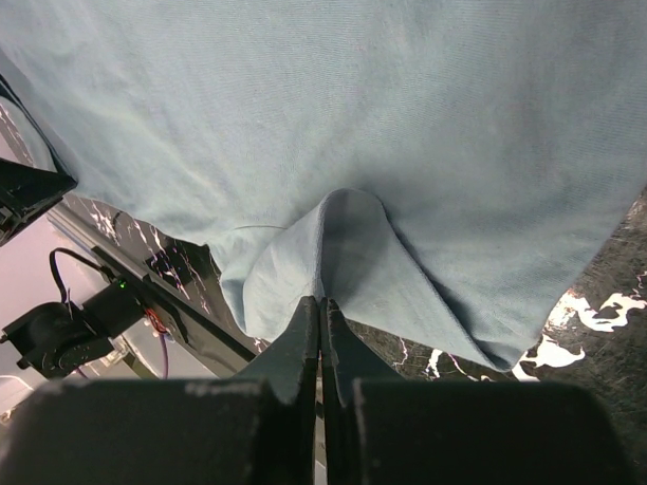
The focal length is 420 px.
**Question:** What's the camera depth reading for point 631,305?
a) 6cm b) 13cm
**Answer:** b)

**Question:** Let me know the depth of point 41,226.
a) 11cm b) 74cm c) 21cm d) 40cm
**Answer:** b)

**Question:** How far off is point 486,138 from whoever took this picture?
a) 21cm b) 13cm c) 35cm d) 8cm
**Answer:** b)

**Question:** How far is point 144,298 from where the picture was taken?
a) 27cm b) 107cm c) 54cm
**Answer:** c)

**Question:** At what distance from the camera does point 58,190 appear?
a) 12cm b) 79cm c) 42cm d) 22cm
**Answer:** c)

**Question:** How much further from the camera does point 183,137 appear to be than point 274,14?
a) 7cm b) 14cm c) 9cm d) 5cm
**Answer:** c)

**Question:** If you measured straight from point 144,298 to point 631,305 with a ruler, what would you get?
a) 36cm b) 53cm
**Answer:** b)

**Question:** How far would I have to move to get from point 274,14 to point 41,226 in a straight line?
a) 76cm b) 37cm
**Answer:** a)

